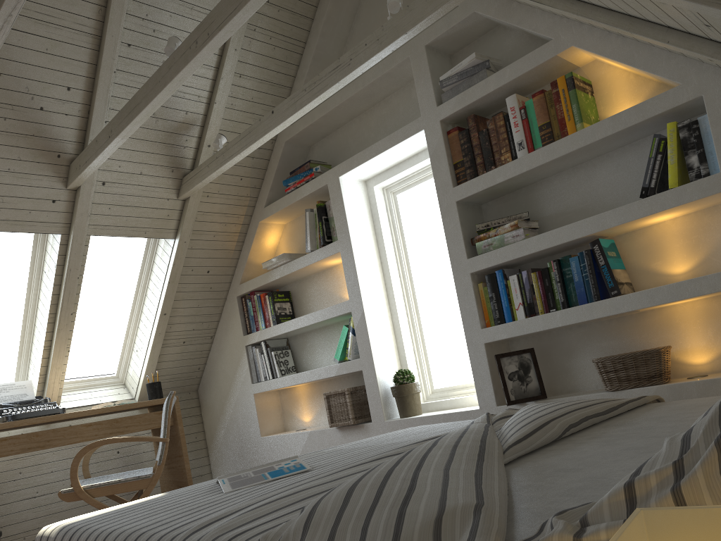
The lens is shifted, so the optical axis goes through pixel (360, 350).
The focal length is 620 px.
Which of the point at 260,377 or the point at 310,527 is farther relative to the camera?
the point at 260,377

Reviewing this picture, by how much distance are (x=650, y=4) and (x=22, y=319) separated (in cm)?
341

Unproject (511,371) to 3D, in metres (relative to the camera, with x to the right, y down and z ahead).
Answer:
(0.64, 0.09, 2.64)

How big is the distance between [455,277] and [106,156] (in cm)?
167

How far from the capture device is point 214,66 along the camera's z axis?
3154 millimetres

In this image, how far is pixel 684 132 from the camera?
2143mm

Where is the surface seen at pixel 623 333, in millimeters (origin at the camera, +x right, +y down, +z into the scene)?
(1071, -71, 2521)

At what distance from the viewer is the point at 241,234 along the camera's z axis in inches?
154

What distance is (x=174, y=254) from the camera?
3.65m

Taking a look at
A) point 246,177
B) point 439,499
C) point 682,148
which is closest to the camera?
point 439,499

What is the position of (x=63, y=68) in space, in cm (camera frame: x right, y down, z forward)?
(-131, -125, 273)

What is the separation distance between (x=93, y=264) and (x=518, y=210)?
247 cm

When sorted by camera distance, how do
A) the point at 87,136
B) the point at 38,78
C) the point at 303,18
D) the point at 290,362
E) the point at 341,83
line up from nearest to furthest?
the point at 341,83, the point at 38,78, the point at 87,136, the point at 303,18, the point at 290,362

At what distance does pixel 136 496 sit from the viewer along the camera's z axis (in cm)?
317

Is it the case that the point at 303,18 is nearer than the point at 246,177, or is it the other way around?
the point at 303,18

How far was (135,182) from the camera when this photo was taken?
10.7 feet

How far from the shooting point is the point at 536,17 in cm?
245

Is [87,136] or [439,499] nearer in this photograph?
[439,499]

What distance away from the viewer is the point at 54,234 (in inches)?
128

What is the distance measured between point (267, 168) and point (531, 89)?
167 centimetres

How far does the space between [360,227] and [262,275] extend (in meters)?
0.82

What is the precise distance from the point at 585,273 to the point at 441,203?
2.49 ft

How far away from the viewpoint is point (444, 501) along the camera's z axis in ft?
2.40
